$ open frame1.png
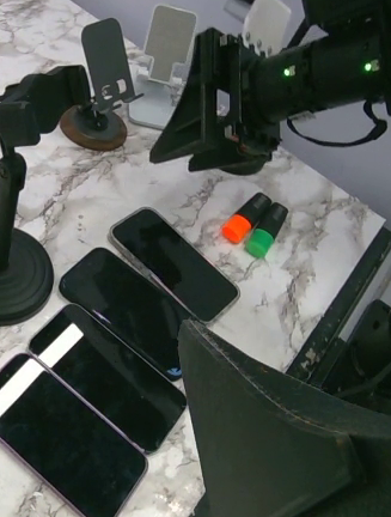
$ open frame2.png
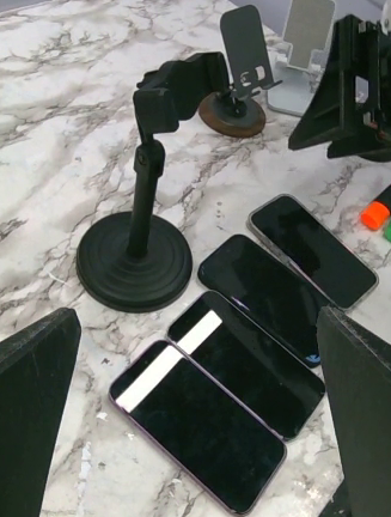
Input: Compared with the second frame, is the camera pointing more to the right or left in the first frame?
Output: right
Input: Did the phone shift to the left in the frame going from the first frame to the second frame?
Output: no
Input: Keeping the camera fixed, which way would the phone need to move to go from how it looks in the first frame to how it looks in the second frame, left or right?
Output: right
